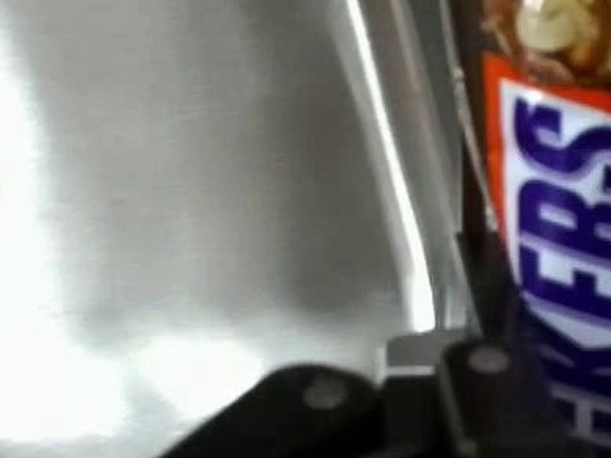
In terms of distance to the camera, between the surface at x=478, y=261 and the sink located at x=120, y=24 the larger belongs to the sink located at x=120, y=24.
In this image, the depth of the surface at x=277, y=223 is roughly 15.0 inches.
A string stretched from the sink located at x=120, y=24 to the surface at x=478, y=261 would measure 9.1 inches.
